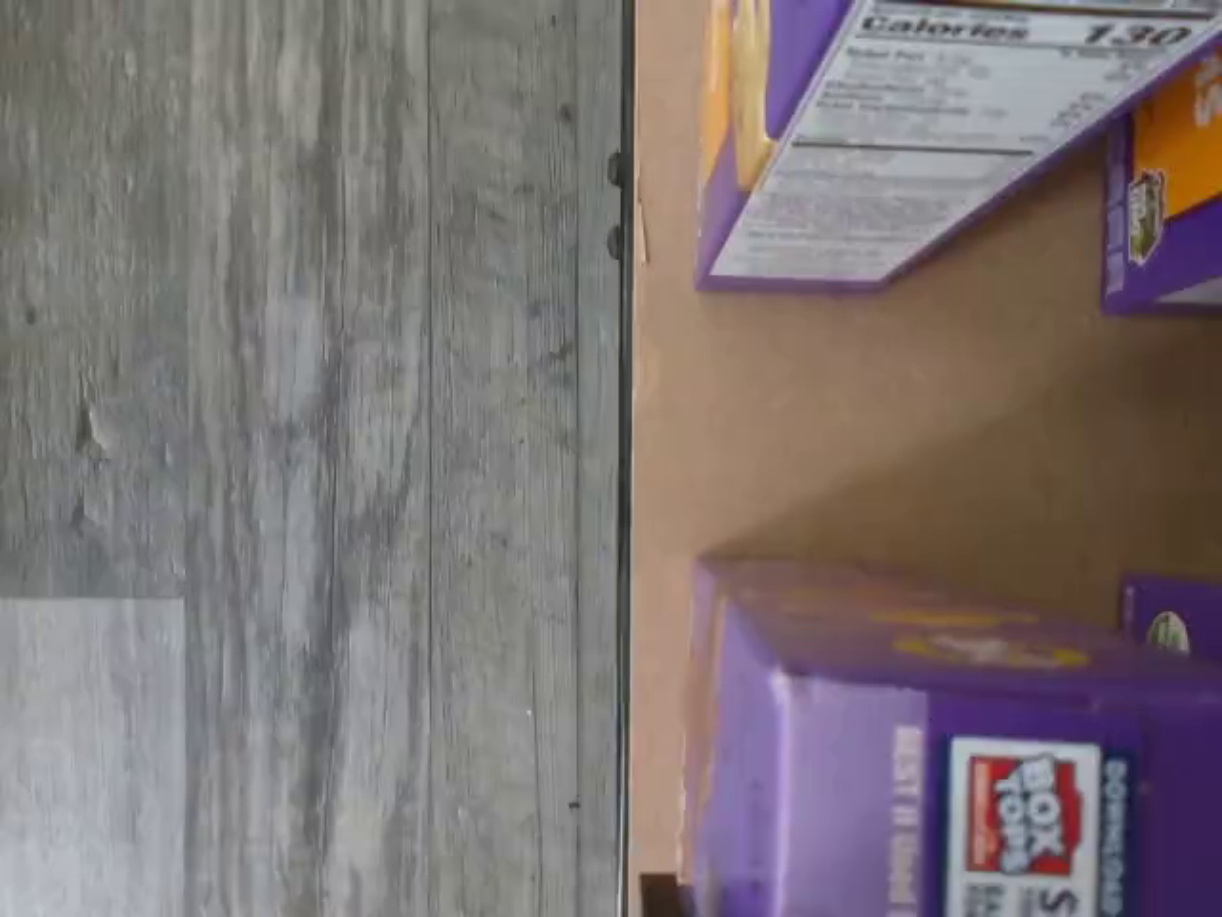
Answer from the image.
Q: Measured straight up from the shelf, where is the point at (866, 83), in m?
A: approx. 0.154 metres
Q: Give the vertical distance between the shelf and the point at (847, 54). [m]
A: approx. 0.163 metres
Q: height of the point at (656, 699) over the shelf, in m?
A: approx. 0.000 metres
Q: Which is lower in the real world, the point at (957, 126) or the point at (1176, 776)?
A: the point at (957, 126)
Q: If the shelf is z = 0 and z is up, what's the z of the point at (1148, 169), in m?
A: approx. 0.026 metres
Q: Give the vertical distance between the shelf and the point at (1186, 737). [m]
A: approx. 0.194 metres
